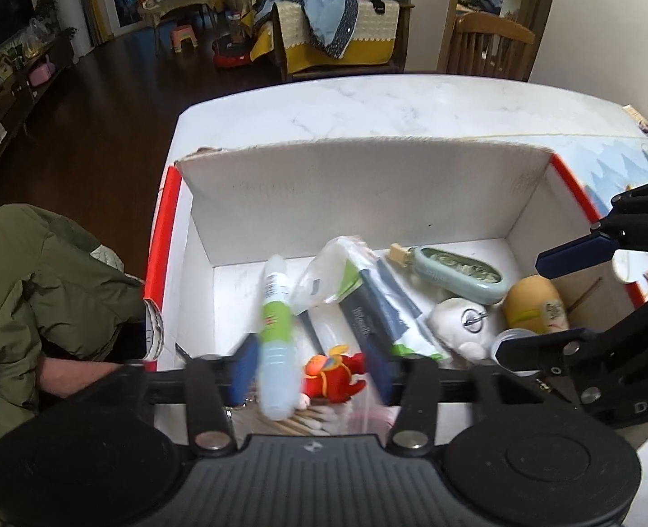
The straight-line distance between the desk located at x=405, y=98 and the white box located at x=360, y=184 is 305 mm.
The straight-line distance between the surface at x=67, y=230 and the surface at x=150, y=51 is 3139 mm.
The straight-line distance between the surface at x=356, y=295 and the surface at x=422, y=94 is 402 mm.
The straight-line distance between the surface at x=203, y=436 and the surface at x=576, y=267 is 203 mm.
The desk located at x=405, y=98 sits 444 mm from the camera.
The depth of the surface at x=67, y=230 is 410 mm.
